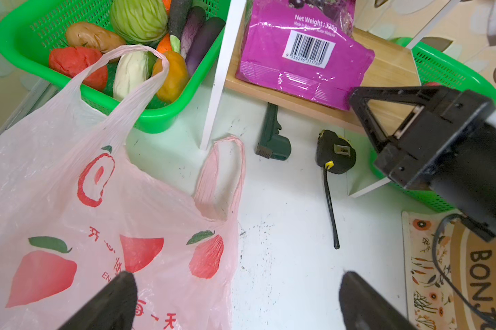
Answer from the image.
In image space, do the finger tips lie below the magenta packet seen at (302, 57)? Yes
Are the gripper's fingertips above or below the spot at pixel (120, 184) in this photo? Below
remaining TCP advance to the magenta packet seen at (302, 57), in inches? Around 7 inches
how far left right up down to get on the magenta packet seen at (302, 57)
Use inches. 3 inches to the right; 3 inches up
